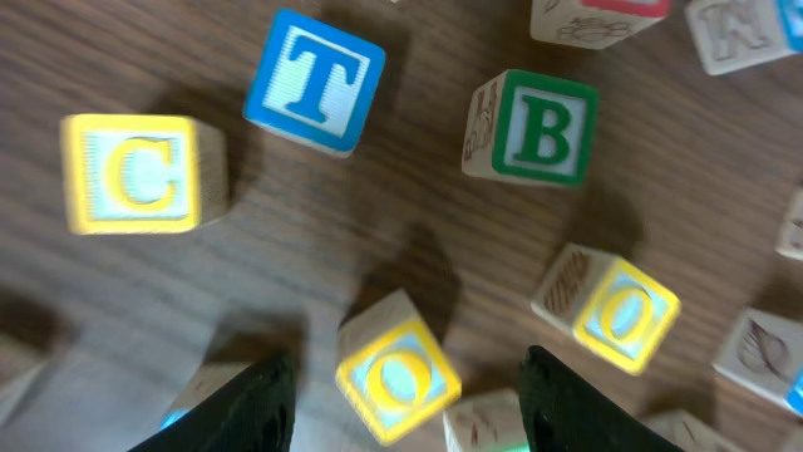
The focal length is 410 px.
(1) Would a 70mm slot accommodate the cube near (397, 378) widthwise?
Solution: yes
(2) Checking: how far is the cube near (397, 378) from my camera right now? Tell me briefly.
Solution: In this image, the depth of the cube near (397, 378) is roughly 121mm.
